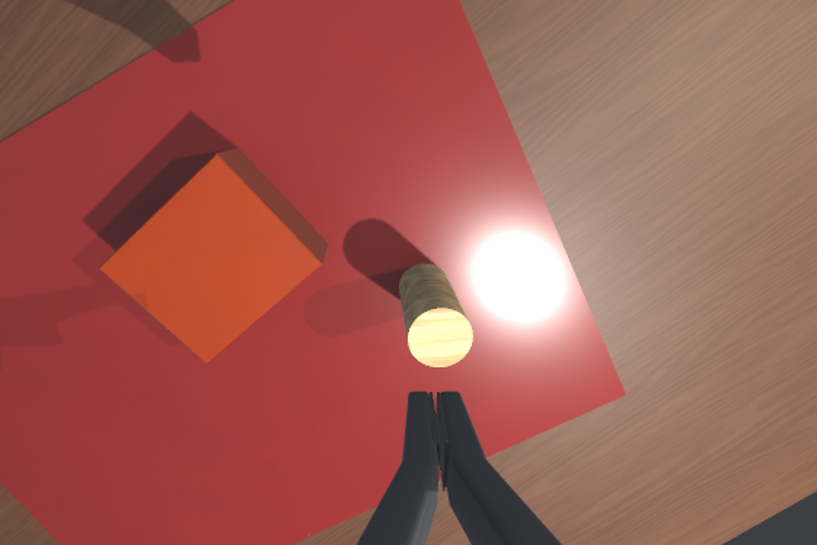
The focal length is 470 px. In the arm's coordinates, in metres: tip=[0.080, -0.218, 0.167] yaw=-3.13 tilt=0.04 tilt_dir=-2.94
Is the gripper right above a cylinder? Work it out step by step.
Cylinder: at (433, 316)
Going straight down, the gripper lands at: (393, 227)
Error right in the image ≈ 0.016 m
Error up in the image ≈ -0.028 m
Image right, in the arm's axes = (cos(yaw), sin(yaw)) = (cos(-3.13), sin(-3.13)) = (-1.000, -0.012)
Image up, in the arm's axes = (-sin(yaw), cos(yaw)) = (0.012, -1.000)
Move = error right × image right + error up × image up = 0.016 × (-1.000, -0.012) + (-0.028) × (0.012, -1.000) = (-0.016, 0.028) m
New position = tip + move = (0.080, -0.218) + (-0.016, 0.028) = (0.064, -0.190) m
Length of the move = √((-0.016)² + 0.028²) = 0.032 m
Lined up (within 0.02 m)? 0.032 ≥ 0.02, so no
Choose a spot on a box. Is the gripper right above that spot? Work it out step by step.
Box: at (217, 254)
Going straight down, the gripper lands at: (393, 227)
Error right in the image ≈ -0.094 m
Error up in the image ≈ -0.004 m
Image right, in the arm's axes = (cos(yaw), sin(yaw)) = (cos(-3.13), sin(-3.13)) = (-1.000, -0.012)
Image up, in the arm's axes = (-sin(yaw), cos(yaw)) = (0.012, -1.000)
Move = error right × image right + error up × image up = -0.094 × (-1.000, -0.012) + (-0.004) × (0.012, -1.000) = (0.094, 0.005) m
New position = tip + move = (0.080, -0.218) + (0.094, 0.005) = (0.174, -0.213) m
Length of the move = √(0.094² + 0.005²) = 0.094 m
Lined up (within 0.02 m)? 0.094 ≥ 0.02, so no
